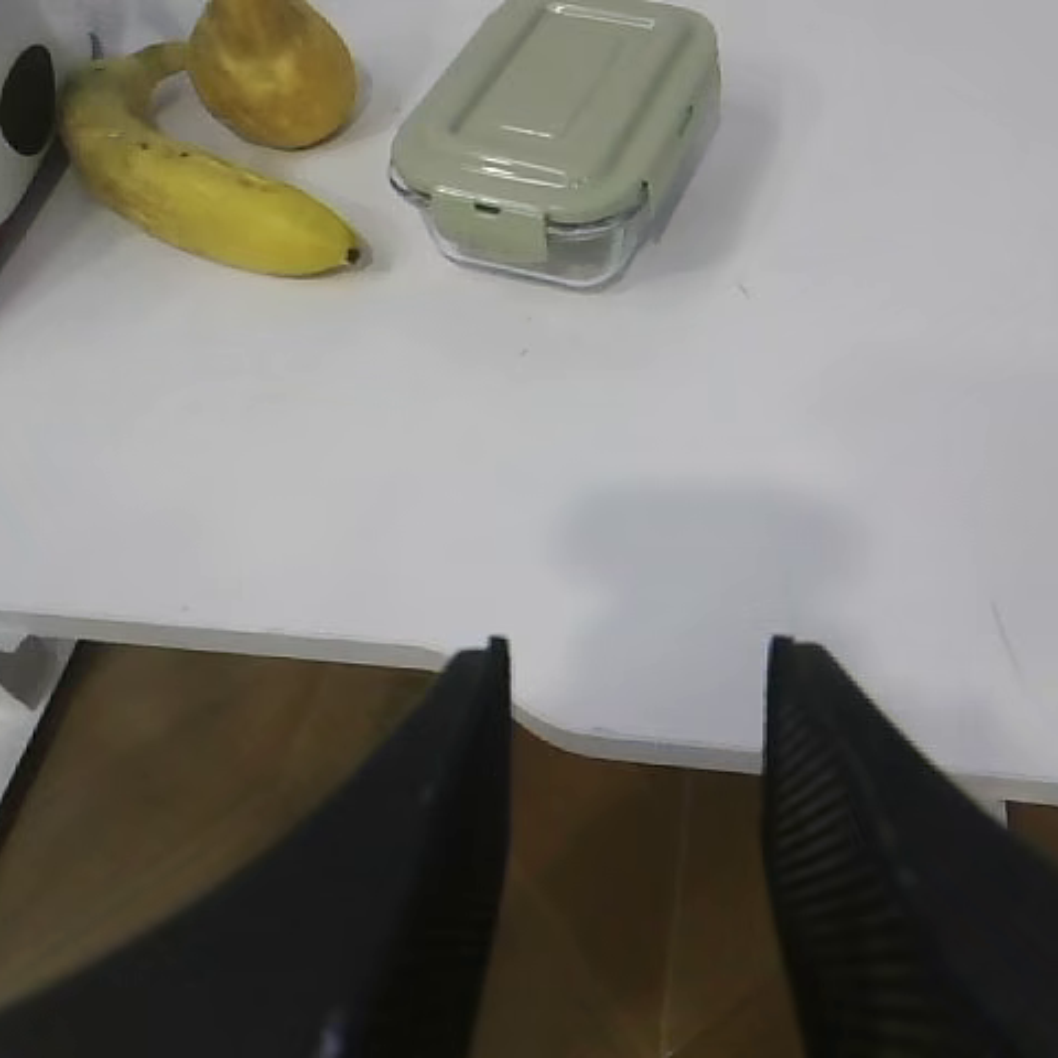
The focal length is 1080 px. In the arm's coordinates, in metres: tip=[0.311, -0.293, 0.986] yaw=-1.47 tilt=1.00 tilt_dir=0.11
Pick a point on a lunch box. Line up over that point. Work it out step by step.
Lunch box: pixel (560, 133)
Spot straight below the gripper: (642, 994)
Gap right in the image ≈ -0.024 m
Gap up in the image ≈ 0.296 m
Image right, in the arm's axes = (cos(yaw), sin(yaw)) = (cos(-1.47), sin(-1.47)) = (0.101, -0.995)
Image up, in the arm's axes = (-sin(yaw), cos(yaw)) = (0.995, 0.101)
Move = gap right × image right + gap up × image up = -0.024 × (0.101, -0.995) + 0.296 × (0.995, 0.101) = (0.292, 0.054) m
Goal = tip + move = (0.311, -0.293) + (0.292, 0.054) = (0.603, -0.239) m
Distance to move = √(0.292² + 0.054²) = 0.297 m
Lined up already (within 0.02 m)? 0.297 ≥ 0.02, so no
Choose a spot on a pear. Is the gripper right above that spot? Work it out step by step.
Pear: pixel (274, 73)
Spot straight below the gripper: (642, 994)
Gap right in the image ≈ -0.151 m
Gap up in the image ≈ 0.366 m
Image right, in the arm's axes = (cos(yaw), sin(yaw)) = (cos(-1.47), sin(-1.47)) = (0.101, -0.995)
Image up, in the arm's axes = (-sin(yaw), cos(yaw)) = (0.995, 0.101)
Move = gap right × image right + gap up × image up = -0.151 × (0.101, -0.995) + 0.366 × (0.995, 0.101) = (0.349, 0.187) m
Goal = tip + move = (0.311, -0.293) + (0.349, 0.187) = (0.660, -0.106) m
Distance to move = √(0.349² + 0.187²) = 0.396 m
Lined up (within 0.02 m)? 0.396 ≥ 0.02, so no
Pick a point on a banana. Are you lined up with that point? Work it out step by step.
Banana: pixel (186, 186)
Spot straight below the gripper: (642, 994)
Gap right in the image ≈ -0.178 m
Gap up in the image ≈ 0.301 m
Image right, in the arm's axes = (cos(yaw), sin(yaw)) = (cos(-1.47), sin(-1.47)) = (0.101, -0.995)
Image up, in the arm's axes = (-sin(yaw), cos(yaw)) = (0.995, 0.101)
Move = gap right × image right + gap up × image up = -0.178 × (0.101, -0.995) + 0.301 × (0.995, 0.101) = (0.282, 0.208) m
Goal = tip + move = (0.311, -0.293) + (0.282, 0.208) = (0.593, -0.085) m
Distance to move = √(0.282² + 0.208²) = 0.350 m
Lined up (within 0.02 m)? 0.350 ≥ 0.02, so no
